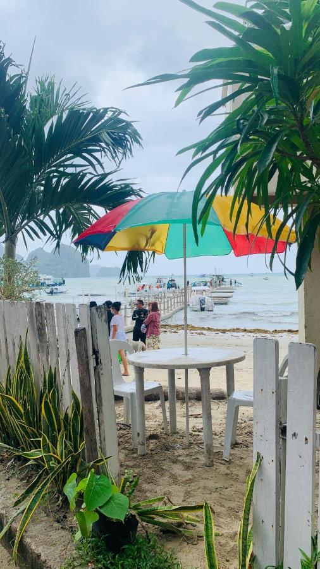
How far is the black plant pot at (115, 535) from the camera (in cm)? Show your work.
Endpoints: (92, 531), (137, 531)
Actual span ≈ 20.5 cm
Apparent span = 137 − 92 = 45 px
Focal length ≈ 420 px
Distance from the camera = focal length × actual span / apparent span = 420 × 20.5 / 45 = 191.3 cm
